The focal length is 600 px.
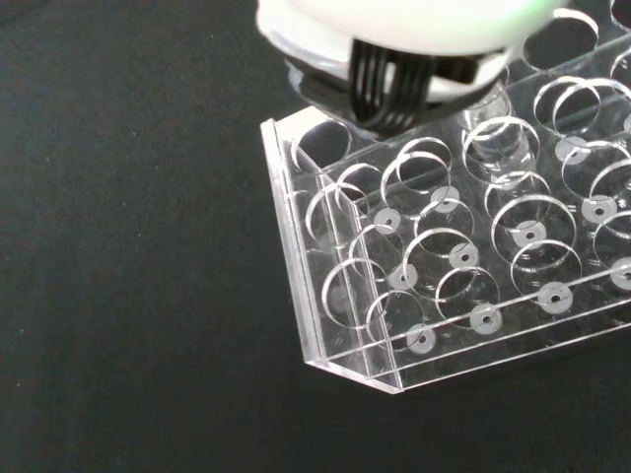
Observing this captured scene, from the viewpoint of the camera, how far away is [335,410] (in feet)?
0.75

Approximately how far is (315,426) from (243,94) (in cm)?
16.5

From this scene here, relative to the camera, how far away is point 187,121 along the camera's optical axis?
1.022 ft

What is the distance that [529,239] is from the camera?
21.8 centimetres

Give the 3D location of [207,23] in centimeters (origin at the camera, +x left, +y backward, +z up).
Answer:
(6.0, -32.9, 11.7)

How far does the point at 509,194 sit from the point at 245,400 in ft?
0.43

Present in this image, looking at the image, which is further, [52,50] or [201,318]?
[52,50]

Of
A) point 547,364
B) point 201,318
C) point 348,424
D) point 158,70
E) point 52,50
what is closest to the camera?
point 547,364

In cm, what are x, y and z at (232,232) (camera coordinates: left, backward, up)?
(4.0, -27.7, 0.2)

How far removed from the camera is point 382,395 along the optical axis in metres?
0.22

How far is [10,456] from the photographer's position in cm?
28.7

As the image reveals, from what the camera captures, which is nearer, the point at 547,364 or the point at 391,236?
the point at 547,364

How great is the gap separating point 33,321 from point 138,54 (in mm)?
157

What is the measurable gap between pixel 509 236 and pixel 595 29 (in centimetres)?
8.9

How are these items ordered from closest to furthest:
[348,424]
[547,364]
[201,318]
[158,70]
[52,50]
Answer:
[547,364] → [348,424] → [201,318] → [158,70] → [52,50]

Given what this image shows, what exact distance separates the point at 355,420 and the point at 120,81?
0.767 ft

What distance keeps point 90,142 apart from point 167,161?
5.9 centimetres

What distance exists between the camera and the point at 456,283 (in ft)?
0.74

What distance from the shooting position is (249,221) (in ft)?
0.90

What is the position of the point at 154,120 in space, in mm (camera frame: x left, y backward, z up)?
(87, -322, 62)

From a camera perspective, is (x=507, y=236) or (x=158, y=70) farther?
(x=158, y=70)

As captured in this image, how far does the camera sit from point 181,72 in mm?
325

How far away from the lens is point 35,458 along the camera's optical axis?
280mm
